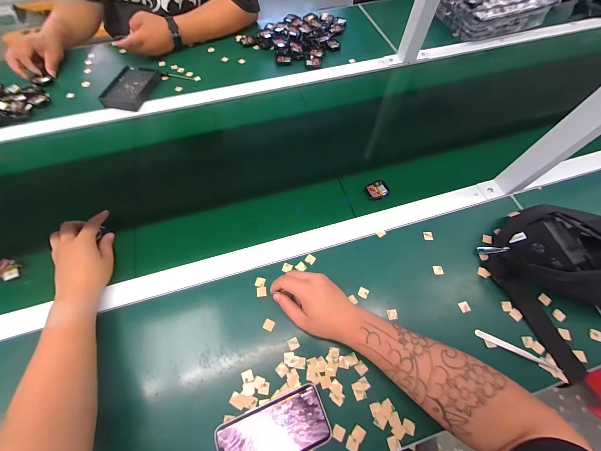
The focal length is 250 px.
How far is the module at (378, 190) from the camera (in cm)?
50.8
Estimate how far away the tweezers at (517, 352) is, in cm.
39.4
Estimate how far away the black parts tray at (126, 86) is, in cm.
63.2
